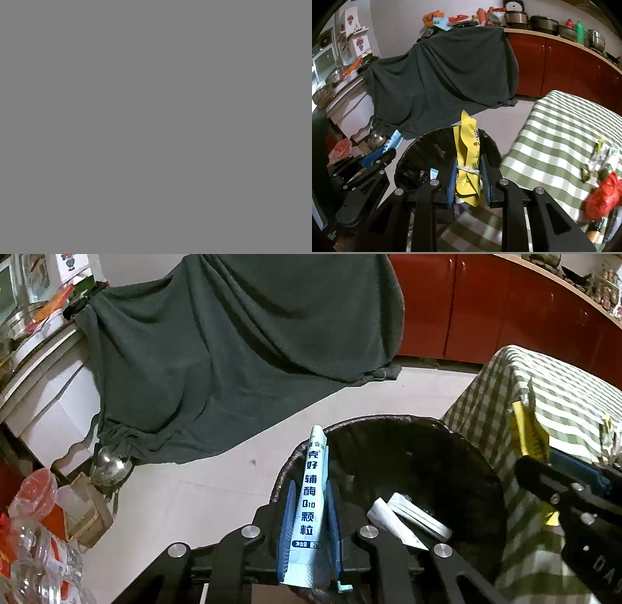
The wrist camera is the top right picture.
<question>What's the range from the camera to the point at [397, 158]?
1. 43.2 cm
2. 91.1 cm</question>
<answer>2</answer>
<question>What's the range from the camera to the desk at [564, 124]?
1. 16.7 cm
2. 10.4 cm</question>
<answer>1</answer>
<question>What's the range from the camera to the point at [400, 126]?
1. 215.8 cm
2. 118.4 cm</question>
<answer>2</answer>
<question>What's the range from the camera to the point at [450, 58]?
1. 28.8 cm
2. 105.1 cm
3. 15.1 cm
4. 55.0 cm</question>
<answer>2</answer>
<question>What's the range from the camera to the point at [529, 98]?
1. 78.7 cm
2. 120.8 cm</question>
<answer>2</answer>
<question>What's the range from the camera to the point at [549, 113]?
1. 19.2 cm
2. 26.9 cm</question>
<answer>1</answer>
